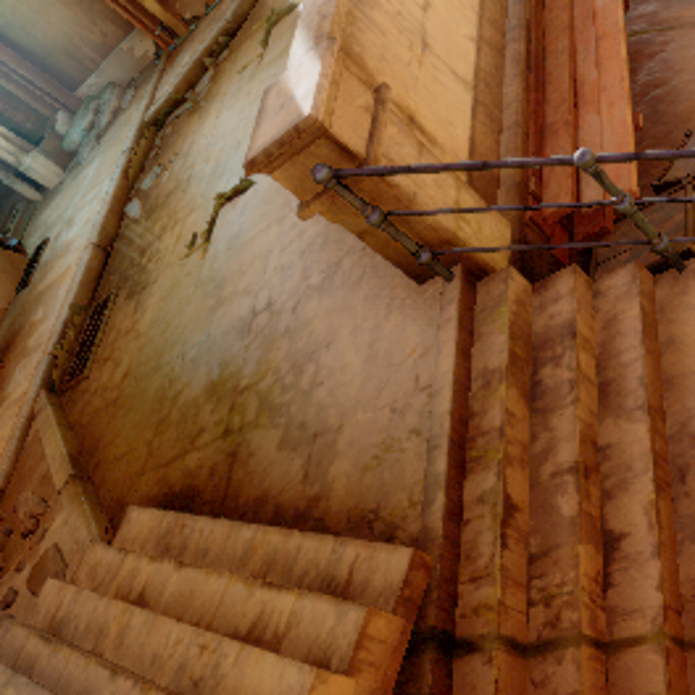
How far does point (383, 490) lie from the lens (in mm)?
4281

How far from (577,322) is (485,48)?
2587 mm

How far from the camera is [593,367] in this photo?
427 centimetres

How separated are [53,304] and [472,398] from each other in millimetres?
6733

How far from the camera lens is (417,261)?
15.2 feet

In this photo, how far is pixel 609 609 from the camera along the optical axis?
3.48m

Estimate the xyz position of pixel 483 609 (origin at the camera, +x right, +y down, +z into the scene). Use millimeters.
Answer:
(599, 1148, 3547)

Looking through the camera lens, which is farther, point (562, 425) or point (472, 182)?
point (472, 182)

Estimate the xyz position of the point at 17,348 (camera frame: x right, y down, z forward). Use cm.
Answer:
(-343, 8, 1012)

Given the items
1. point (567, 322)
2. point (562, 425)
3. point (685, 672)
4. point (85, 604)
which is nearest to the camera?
point (685, 672)

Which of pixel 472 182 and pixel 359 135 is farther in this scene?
pixel 472 182

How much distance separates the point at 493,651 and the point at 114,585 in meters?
2.77

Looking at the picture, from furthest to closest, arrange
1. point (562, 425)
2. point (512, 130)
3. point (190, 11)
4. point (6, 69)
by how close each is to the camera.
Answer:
point (6, 69) > point (190, 11) > point (512, 130) > point (562, 425)

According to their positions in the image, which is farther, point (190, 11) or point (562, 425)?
point (190, 11)

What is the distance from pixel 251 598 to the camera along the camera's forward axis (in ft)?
13.7

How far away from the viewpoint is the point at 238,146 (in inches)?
340

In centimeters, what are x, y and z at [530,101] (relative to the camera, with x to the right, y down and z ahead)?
(133, -173, 600)

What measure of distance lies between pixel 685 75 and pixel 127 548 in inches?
230

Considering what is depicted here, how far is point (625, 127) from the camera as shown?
5120mm

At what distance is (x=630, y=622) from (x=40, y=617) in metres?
3.76

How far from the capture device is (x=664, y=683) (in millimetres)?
3109

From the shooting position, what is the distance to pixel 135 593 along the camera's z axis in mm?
5093

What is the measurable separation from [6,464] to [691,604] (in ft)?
21.8
